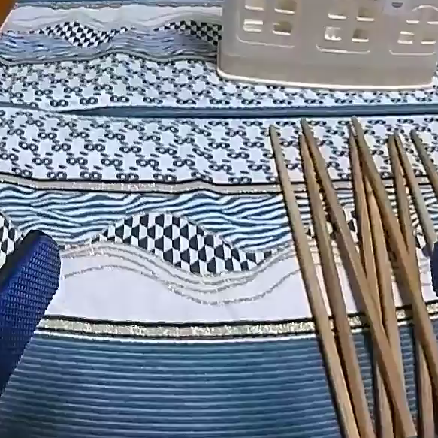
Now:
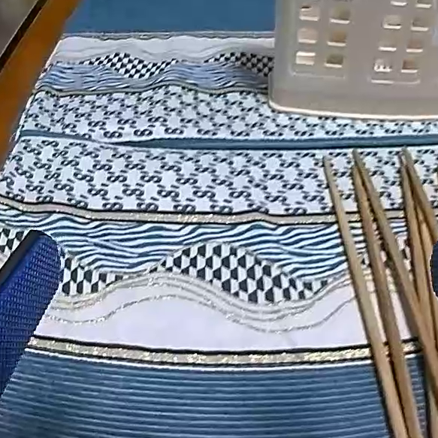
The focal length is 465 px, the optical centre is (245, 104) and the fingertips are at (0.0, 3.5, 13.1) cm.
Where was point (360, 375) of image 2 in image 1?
[305, 350]
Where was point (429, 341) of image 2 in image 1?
[376, 316]
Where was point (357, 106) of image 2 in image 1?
[306, 75]
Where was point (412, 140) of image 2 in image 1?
[363, 110]
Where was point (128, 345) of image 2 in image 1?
[68, 316]
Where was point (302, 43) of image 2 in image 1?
[250, 11]
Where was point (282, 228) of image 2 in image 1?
[226, 198]
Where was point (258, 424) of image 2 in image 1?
[202, 399]
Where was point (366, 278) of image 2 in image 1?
[311, 249]
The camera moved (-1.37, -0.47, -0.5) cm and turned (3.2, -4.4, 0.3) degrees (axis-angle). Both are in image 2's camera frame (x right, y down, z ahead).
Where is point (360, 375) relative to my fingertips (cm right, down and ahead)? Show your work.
Same point in image 1: (305, 350)
Lens distortion: too large to triangulate
Depth by eye ~ 21.8 cm
Right of the camera ~ 6.3 cm
Down from the camera ~ 14.9 cm
From the fingertips = (right, down, depth) - fingertips = (6.3, 14.9, 21.8) - (0.0, 3.5, 13.1) = (6.3, 11.4, 8.7) cm
Between the fingers? no
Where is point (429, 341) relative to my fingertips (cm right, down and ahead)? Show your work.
Same point in image 1: (376, 316)
Lens distortion: too large to triangulate
Depth by eye ~ 22.4 cm
Right of the camera ~ 10.4 cm
Down from the camera ~ 13.4 cm
From the fingertips = (right, down, depth) - fingertips = (10.4, 13.4, 22.4) - (0.0, 3.5, 13.1) = (10.4, 9.9, 9.3) cm
Between the fingers? no
